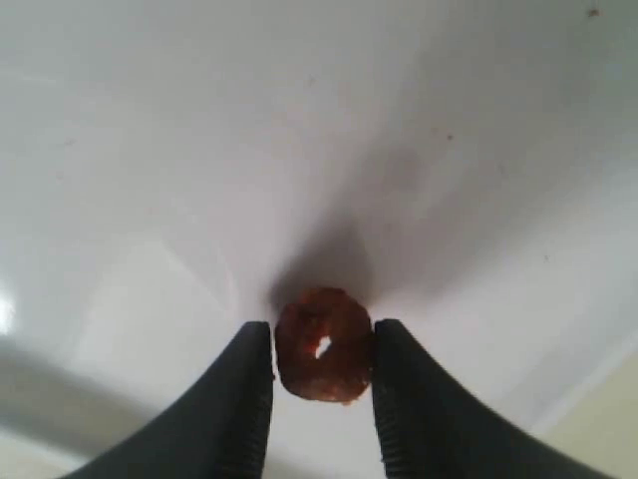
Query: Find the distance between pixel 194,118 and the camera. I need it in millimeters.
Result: 102 mm.
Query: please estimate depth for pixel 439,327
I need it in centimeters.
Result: 14.0 cm.
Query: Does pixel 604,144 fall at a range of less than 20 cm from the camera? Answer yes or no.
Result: Yes.
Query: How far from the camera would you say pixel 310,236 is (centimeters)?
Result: 11.9 cm.
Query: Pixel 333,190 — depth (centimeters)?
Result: 11.5 cm.
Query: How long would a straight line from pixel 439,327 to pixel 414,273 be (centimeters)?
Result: 2.1 cm.
